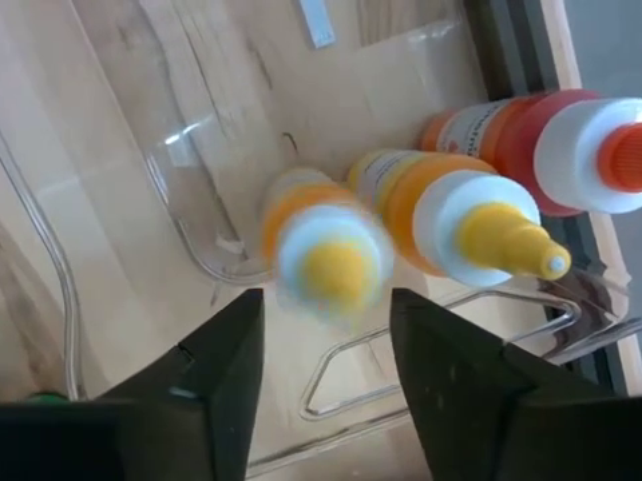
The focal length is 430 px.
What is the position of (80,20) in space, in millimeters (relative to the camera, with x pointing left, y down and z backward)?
(99, -91, -172)

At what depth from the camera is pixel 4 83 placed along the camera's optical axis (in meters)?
0.17

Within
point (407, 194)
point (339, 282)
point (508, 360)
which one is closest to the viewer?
point (508, 360)

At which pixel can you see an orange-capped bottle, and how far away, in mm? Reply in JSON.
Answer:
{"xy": [565, 140], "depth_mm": 106}

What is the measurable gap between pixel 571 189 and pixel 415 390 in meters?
0.06

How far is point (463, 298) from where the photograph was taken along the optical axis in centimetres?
22.0

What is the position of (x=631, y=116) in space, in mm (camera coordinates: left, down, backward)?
(-70, -28, -101)

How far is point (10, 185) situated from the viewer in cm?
18.1

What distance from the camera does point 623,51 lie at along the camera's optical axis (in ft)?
0.66

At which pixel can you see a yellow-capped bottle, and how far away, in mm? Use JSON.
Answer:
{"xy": [321, 254], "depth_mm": 98}

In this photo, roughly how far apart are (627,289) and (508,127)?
0.15 m

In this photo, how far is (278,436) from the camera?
0.22m

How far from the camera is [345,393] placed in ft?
0.73

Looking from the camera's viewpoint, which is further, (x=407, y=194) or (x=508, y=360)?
(x=407, y=194)

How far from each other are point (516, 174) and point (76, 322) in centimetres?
19.3

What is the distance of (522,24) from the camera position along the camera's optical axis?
18.2 cm

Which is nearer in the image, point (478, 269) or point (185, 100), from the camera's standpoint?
point (478, 269)

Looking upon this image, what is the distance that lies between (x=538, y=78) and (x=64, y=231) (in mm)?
214

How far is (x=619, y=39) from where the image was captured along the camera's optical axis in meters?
0.20
